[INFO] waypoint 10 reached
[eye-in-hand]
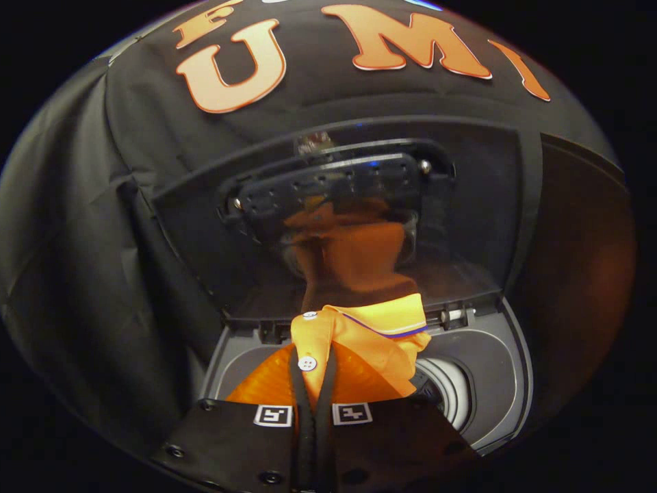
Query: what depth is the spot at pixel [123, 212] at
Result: 0.461 meters.
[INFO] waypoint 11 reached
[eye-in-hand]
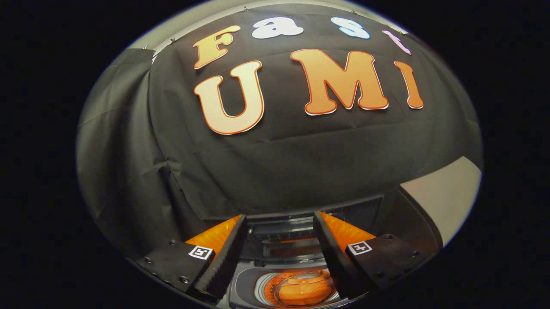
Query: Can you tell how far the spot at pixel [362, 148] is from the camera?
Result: Its depth is about 0.551 meters.
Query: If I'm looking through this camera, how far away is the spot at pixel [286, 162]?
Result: Close to 0.616 meters.
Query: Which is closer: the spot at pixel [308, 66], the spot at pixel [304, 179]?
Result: I'd say the spot at pixel [308, 66].
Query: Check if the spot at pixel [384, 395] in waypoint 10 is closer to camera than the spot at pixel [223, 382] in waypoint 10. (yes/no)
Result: Yes
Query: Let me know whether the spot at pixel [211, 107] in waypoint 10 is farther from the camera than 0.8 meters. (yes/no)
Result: No
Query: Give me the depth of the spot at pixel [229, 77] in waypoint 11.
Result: 0.500 meters, roughly.
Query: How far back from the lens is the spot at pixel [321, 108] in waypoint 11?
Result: 0.508 meters or so.
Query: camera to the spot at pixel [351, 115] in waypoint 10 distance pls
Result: It's 0.451 meters away.
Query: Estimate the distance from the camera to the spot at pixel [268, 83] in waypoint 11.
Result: It's about 0.495 meters away.
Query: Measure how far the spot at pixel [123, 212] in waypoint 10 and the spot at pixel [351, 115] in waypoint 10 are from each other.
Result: Somewhere around 0.718 meters.
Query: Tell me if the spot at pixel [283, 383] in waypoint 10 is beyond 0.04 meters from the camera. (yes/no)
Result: Yes
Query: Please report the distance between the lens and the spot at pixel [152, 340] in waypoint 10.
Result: About 0.493 meters from the camera.
